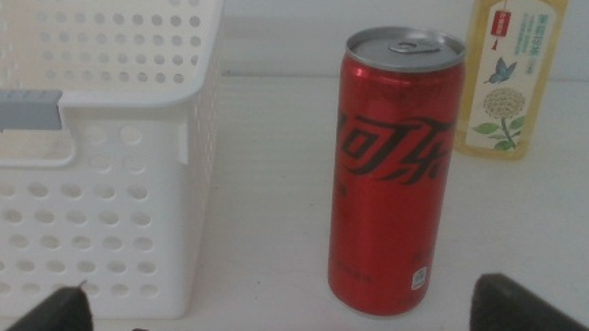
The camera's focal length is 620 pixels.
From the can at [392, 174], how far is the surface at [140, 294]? roughly 14.2 cm
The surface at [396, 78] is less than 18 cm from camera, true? no
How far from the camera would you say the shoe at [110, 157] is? I don't see any shoe in this image.
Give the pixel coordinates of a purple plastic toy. I don't see any purple plastic toy in this image.
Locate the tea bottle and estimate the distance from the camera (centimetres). [519, 51], 44.0 cm
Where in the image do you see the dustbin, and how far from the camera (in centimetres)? [4, 215], 27.7 cm
